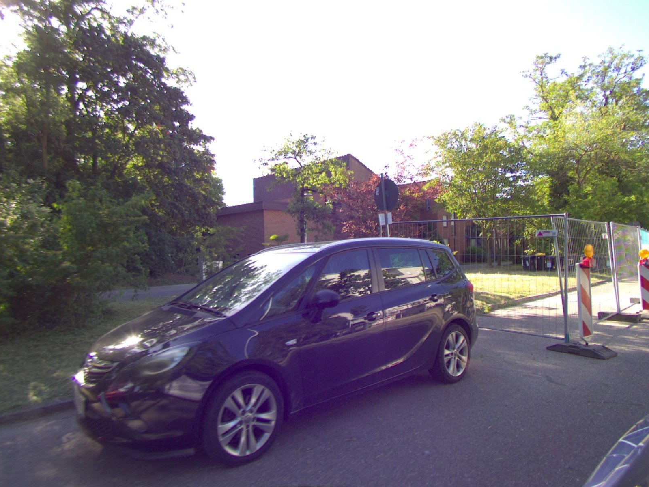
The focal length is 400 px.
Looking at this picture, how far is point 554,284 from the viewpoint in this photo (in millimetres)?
15104

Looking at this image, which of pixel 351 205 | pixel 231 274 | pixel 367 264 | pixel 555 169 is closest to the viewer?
pixel 231 274

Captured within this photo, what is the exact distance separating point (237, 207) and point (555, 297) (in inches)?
868

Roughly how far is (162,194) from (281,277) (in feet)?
52.7

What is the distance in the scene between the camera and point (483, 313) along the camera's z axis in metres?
9.76

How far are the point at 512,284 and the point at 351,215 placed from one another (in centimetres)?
827

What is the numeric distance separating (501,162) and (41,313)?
1133 inches

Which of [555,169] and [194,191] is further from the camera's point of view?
[555,169]

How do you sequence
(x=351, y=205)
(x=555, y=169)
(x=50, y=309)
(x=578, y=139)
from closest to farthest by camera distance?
(x=50, y=309), (x=351, y=205), (x=578, y=139), (x=555, y=169)

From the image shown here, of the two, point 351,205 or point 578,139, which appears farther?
point 578,139

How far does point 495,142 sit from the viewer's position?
25579mm

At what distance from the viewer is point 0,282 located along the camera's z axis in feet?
18.7

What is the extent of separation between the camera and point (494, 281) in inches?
651

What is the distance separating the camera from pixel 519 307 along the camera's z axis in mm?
10523

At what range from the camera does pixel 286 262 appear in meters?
3.69

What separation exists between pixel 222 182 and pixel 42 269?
40936 millimetres

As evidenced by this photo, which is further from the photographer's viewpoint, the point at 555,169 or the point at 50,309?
the point at 555,169

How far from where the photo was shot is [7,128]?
50.1 feet

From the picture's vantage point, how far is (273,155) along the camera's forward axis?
13665 millimetres

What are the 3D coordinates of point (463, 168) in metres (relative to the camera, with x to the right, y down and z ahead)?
(9.27, -4.81, 27.20)

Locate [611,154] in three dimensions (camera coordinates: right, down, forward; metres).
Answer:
(19.38, -5.83, 27.99)

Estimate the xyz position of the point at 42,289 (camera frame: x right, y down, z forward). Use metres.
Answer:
(-4.66, 0.73, 6.49)

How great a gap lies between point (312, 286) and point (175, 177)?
15762mm
